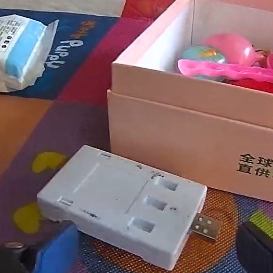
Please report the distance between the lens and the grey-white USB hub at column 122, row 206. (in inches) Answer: 7 inches.
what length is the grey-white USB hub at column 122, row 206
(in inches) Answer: 4 inches.
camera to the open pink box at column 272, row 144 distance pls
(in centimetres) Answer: 18 centimetres.
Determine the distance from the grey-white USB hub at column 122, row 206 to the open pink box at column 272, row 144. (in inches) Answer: 3 inches.
